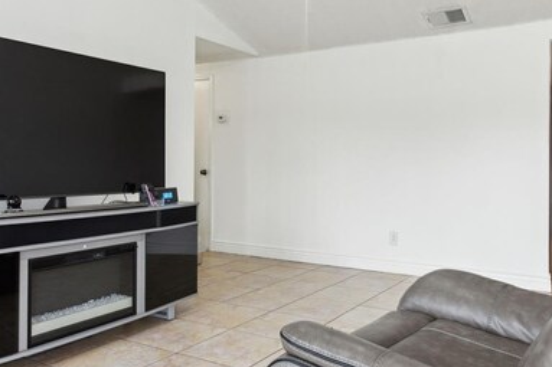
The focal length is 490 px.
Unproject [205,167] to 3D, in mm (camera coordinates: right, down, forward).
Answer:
(-809, -189, 5670)

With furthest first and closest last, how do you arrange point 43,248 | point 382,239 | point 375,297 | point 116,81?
point 382,239
point 375,297
point 116,81
point 43,248

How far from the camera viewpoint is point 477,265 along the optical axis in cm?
410

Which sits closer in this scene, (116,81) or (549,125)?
(116,81)

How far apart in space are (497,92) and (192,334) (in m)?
3.07

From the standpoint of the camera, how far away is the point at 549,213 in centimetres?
386

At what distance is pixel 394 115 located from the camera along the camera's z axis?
450cm

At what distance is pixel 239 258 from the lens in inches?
206

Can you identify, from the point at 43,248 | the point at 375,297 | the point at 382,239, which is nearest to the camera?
the point at 43,248

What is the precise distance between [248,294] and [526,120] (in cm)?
265

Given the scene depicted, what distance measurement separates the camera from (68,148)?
2.80 m

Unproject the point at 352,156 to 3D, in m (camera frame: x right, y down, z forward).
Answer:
(0.76, -0.27, 4.74)

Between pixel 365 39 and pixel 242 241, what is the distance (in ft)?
8.27

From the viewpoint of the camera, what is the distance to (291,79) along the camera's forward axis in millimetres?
5072

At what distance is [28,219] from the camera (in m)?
2.36

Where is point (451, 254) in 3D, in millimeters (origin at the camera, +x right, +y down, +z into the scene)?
(1552, 619, 4221)

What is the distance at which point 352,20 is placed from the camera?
422cm

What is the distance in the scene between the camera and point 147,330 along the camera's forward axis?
304cm

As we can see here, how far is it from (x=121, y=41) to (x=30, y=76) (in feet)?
3.98

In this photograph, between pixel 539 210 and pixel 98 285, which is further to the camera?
pixel 539 210

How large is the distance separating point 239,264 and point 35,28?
2.79 m

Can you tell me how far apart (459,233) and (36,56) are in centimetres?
345

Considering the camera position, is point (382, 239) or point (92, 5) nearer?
point (92, 5)
